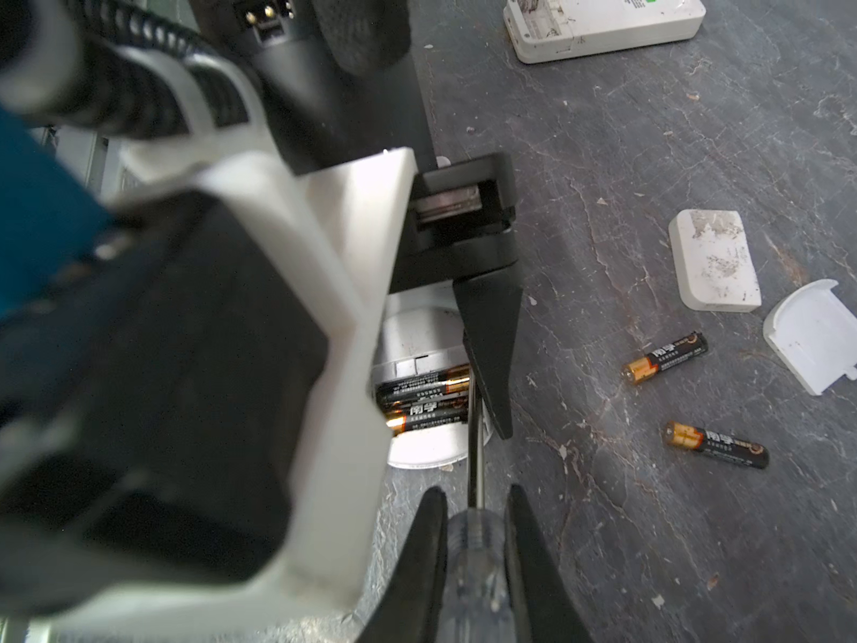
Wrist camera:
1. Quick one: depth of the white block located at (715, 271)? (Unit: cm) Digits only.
19.1
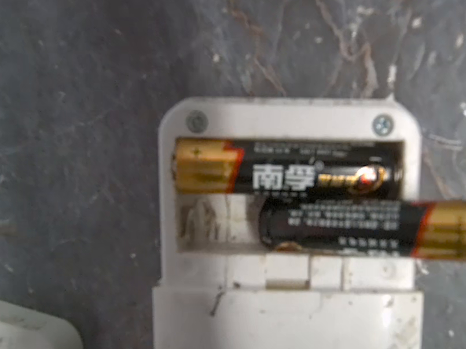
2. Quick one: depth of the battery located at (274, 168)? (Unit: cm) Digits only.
7.4
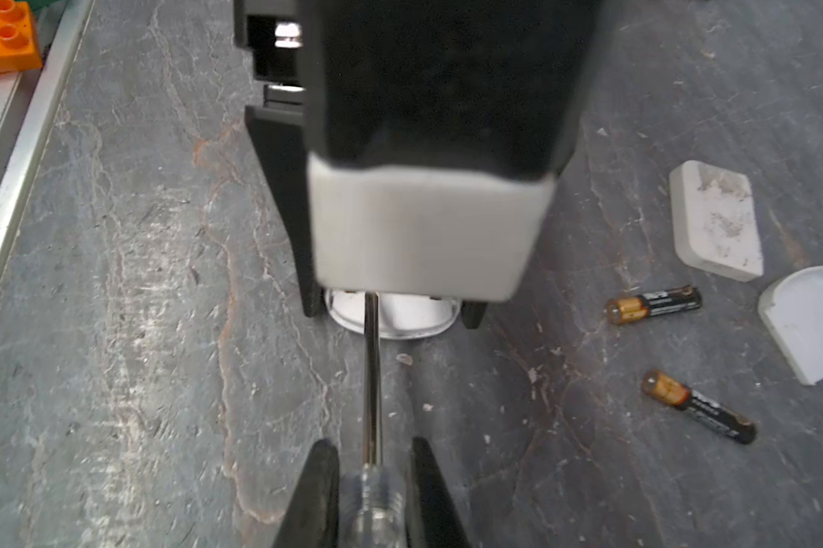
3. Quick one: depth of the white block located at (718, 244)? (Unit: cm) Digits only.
20.3
